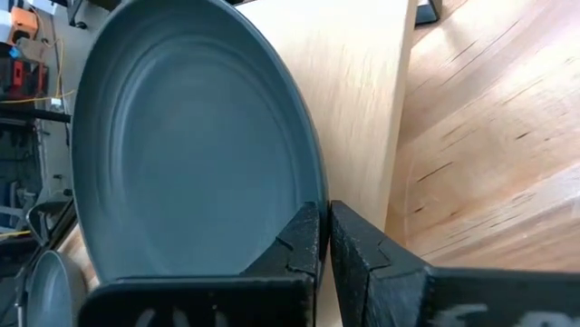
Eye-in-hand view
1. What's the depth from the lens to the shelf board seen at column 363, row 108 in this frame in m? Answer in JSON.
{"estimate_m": 0.131}
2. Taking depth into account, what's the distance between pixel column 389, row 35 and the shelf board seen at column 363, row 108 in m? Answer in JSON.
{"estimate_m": 0.033}
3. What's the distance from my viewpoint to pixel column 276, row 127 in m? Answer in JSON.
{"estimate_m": 0.131}
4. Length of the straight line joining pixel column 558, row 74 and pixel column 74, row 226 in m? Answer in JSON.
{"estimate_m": 0.592}
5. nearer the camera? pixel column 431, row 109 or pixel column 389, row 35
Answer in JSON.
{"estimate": "pixel column 389, row 35"}
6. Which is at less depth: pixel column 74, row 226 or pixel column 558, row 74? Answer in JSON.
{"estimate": "pixel column 558, row 74"}
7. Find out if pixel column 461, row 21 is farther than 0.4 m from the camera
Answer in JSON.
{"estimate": false}
